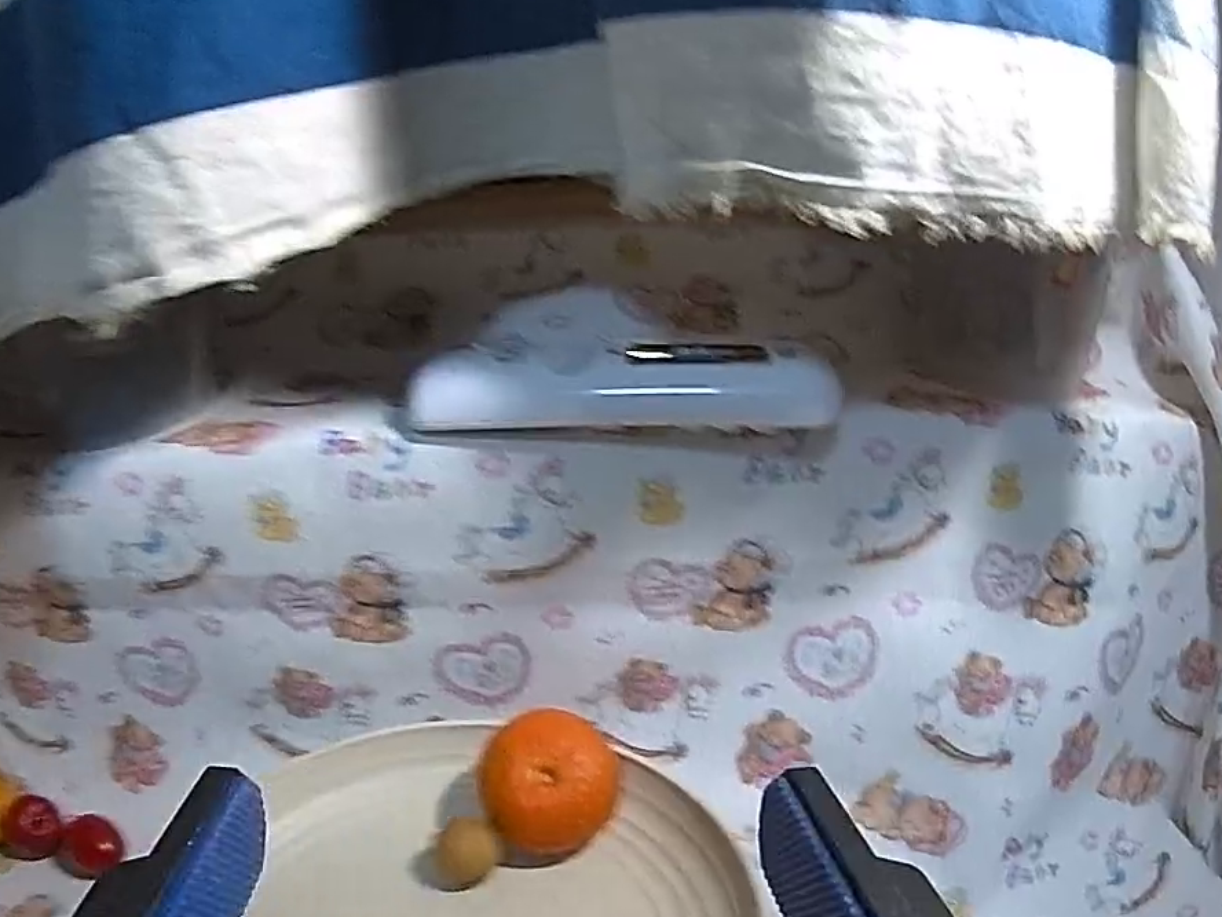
1. Looking at the picture, what's the actual width of the orange at x=548, y=780? In metres, please.
0.048m
2. Please compute the straight-line distance between the orange at x=548, y=780 and the small olive-coloured fruit at x=471, y=841. In metres, please.
0.033m
3. How far back from the lens is the orange at x=548, y=780? In metres, please.
0.273m
